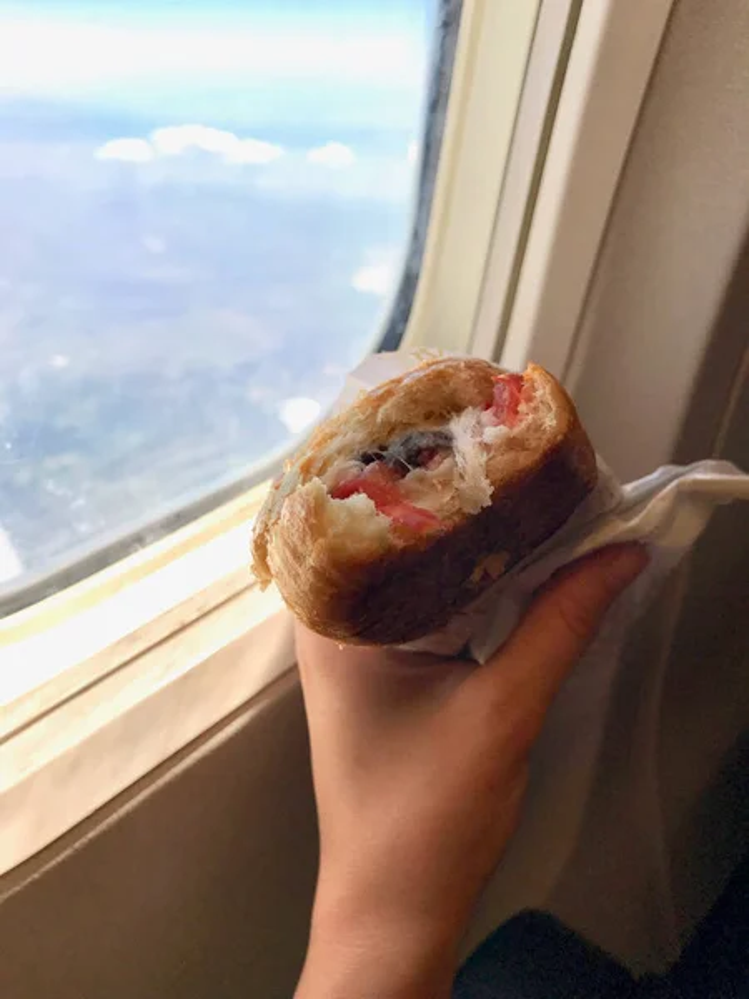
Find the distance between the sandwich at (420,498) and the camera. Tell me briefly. 40.9 centimeters or so.
